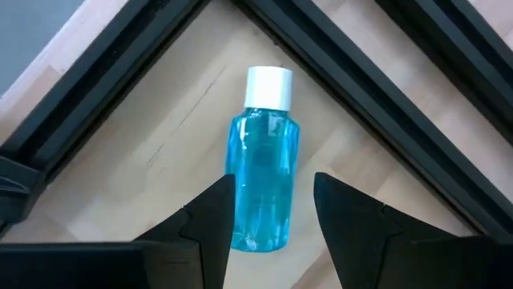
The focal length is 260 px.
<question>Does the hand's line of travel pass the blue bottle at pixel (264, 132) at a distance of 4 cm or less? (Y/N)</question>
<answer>Y</answer>
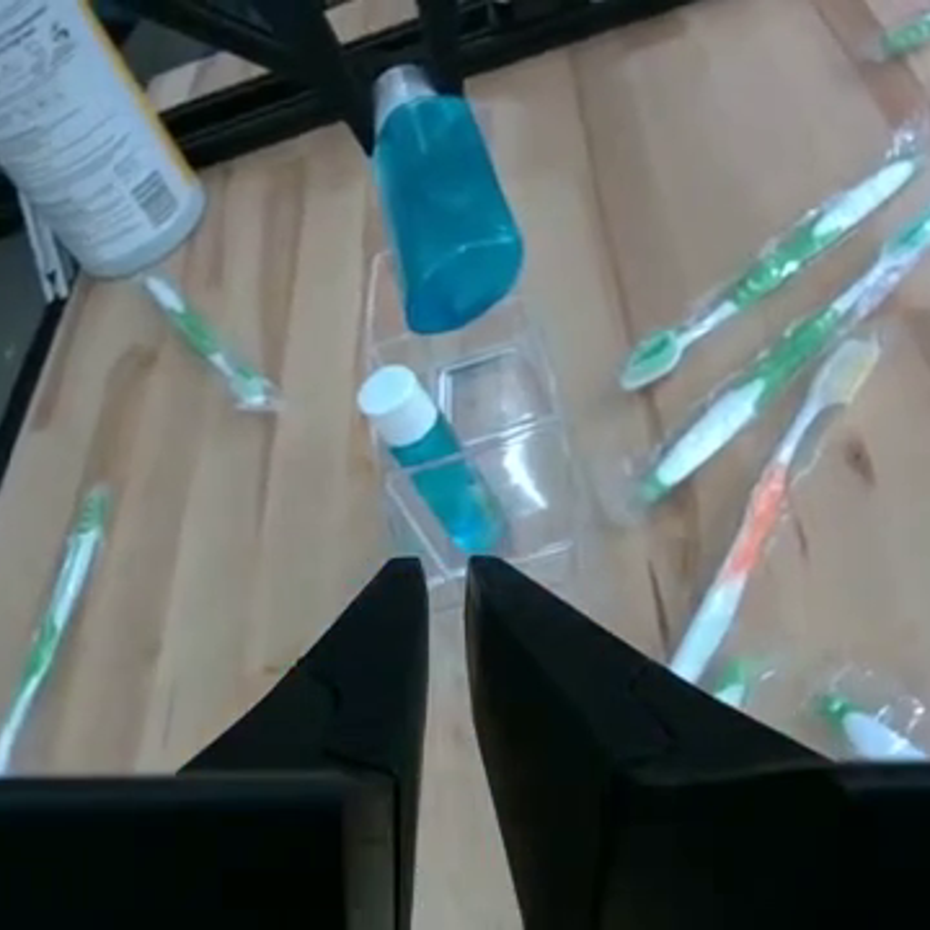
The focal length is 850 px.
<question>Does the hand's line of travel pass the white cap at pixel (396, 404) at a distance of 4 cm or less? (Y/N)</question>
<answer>Y</answer>
